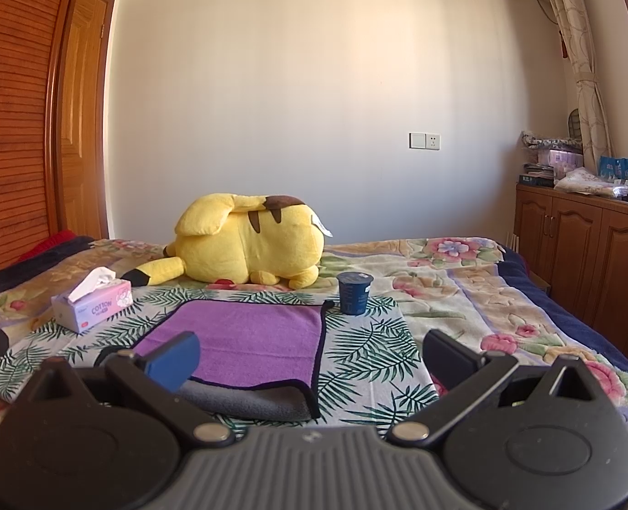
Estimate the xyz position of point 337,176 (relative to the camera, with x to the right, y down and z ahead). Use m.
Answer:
(0.123, -0.418, 1.775)

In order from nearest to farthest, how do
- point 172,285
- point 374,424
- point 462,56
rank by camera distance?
point 374,424 < point 172,285 < point 462,56

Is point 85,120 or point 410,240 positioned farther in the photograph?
point 85,120

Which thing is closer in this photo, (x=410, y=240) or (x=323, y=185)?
(x=410, y=240)

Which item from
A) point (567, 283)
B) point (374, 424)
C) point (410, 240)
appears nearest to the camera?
point (374, 424)

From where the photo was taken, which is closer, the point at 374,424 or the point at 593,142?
the point at 374,424

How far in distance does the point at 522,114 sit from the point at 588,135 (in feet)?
1.488

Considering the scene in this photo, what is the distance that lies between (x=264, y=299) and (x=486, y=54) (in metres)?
1.850

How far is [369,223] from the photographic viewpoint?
1828 mm

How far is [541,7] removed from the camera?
1344 millimetres

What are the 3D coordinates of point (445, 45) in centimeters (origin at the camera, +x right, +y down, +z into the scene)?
(73.8, -116.9, 152.5)

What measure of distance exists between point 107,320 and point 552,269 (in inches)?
68.20

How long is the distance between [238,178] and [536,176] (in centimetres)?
163.8

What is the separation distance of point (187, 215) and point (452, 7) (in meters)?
1.862

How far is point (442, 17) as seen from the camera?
4.841 feet

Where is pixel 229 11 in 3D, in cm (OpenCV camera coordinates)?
(-49.0, -141.3, 154.7)

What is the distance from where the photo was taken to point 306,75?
1637mm

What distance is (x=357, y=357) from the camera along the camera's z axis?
47.3 centimetres

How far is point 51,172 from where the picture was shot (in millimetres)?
852

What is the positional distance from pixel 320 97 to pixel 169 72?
92.7cm

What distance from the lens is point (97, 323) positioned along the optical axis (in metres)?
0.527

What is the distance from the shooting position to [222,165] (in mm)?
1798

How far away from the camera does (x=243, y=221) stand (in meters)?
0.831
